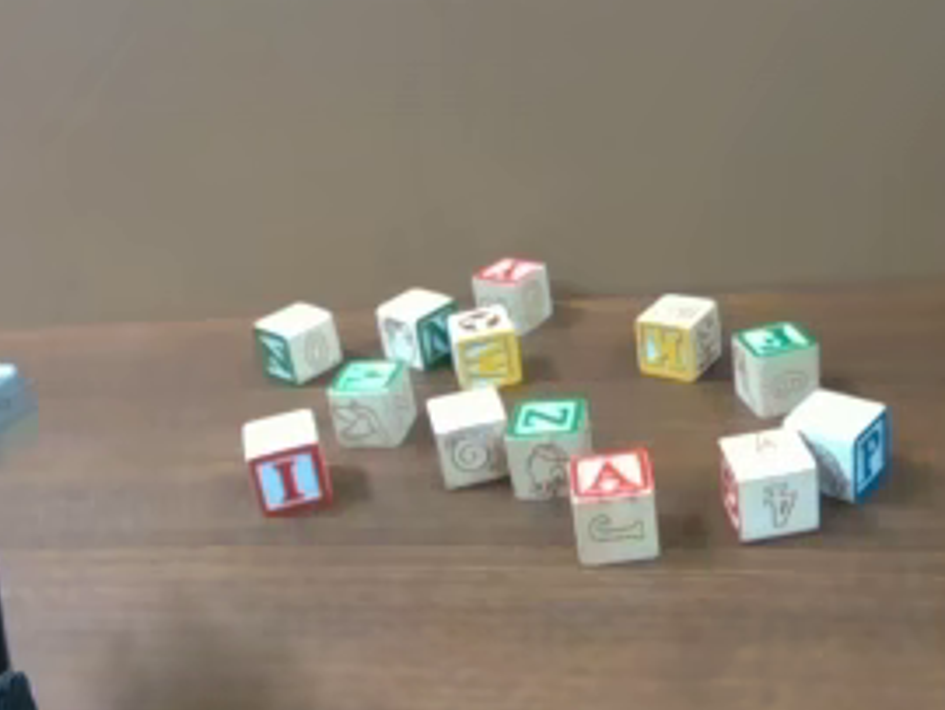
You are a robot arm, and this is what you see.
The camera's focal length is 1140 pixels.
(1) To pick up the stray cube at [775, 498], how wide is it across? (in inches)
Solution: A gripper closing on the stray cube at [775, 498] needs an opening of about 1.4 inches.
(2) Checking: how far is the stray cube at [775, 498] from the green-faced cube at [547, 428]? (in inches)
Solution: Going straight from the stray cube at [775, 498] to the green-faced cube at [547, 428] covers 3.8 inches.
(3) How far into the scene is the plain whitish cube at [463, 410], counting from the camera? (in inches)
Solution: The estimated depth of the plain whitish cube at [463, 410] from the camera is 18.9 inches.
